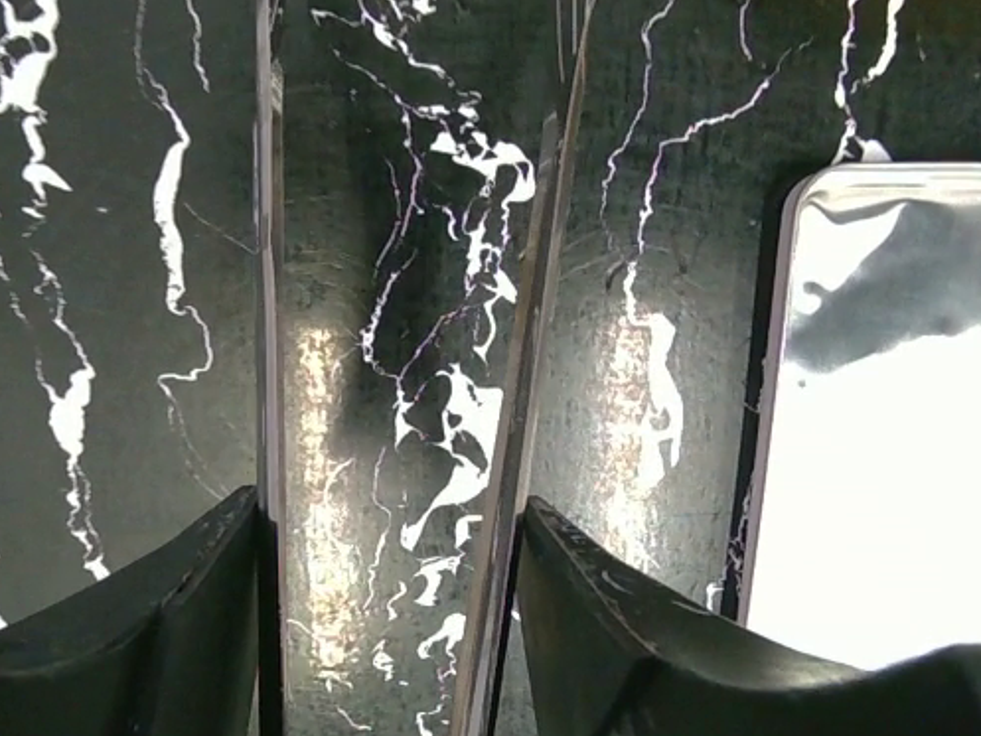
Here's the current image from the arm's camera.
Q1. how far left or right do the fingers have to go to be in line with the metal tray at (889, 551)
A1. I'd say 14.8cm right.

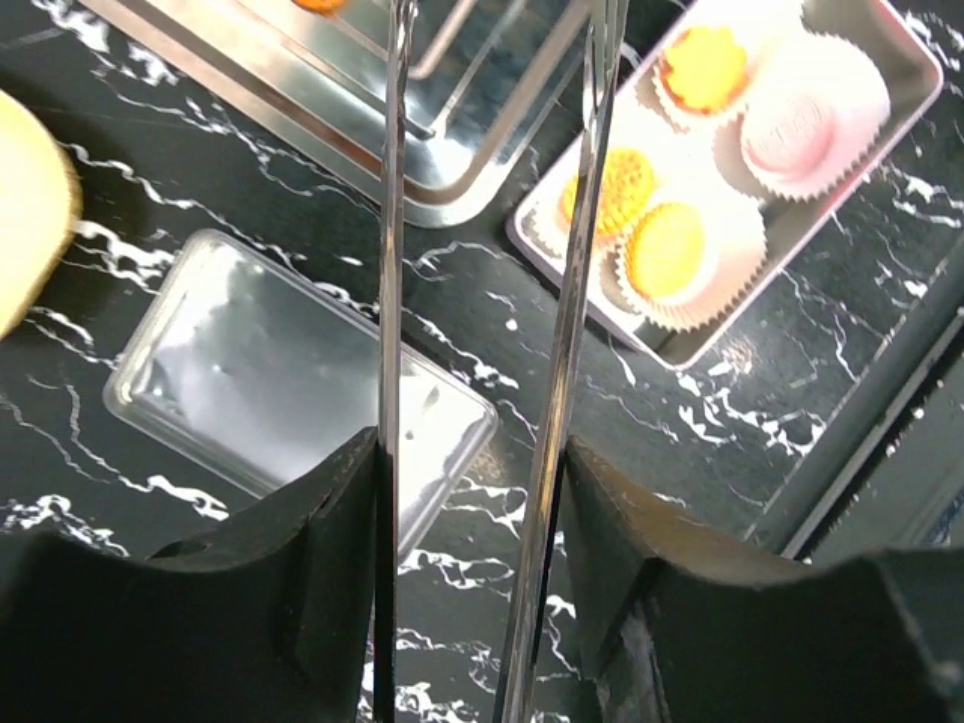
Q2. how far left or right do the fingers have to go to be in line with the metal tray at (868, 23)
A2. I'd say 18.6cm right.

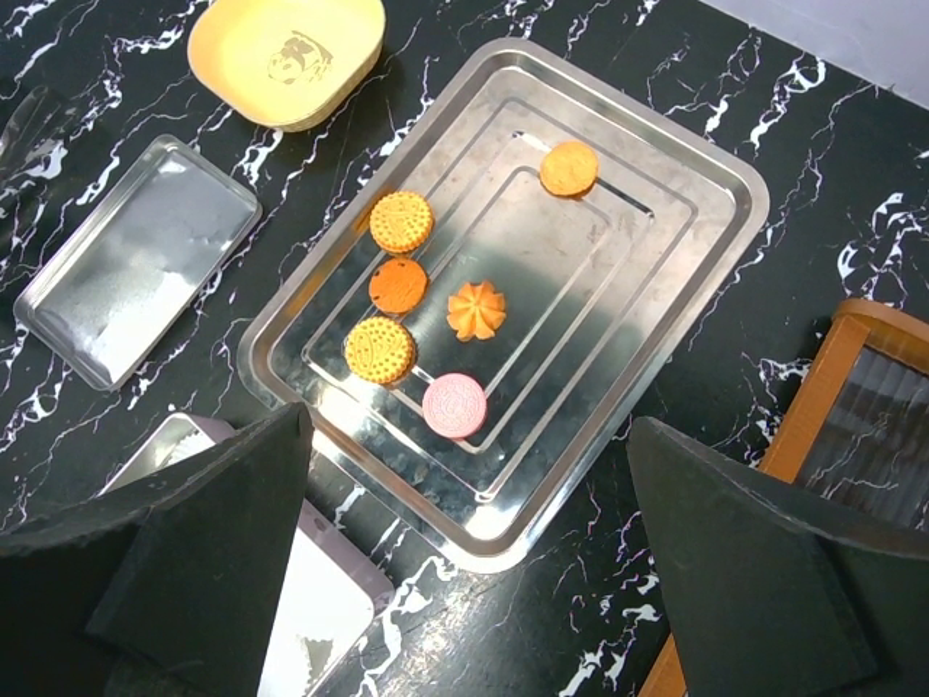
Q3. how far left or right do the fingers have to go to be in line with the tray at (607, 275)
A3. I'd say 10.2cm right.

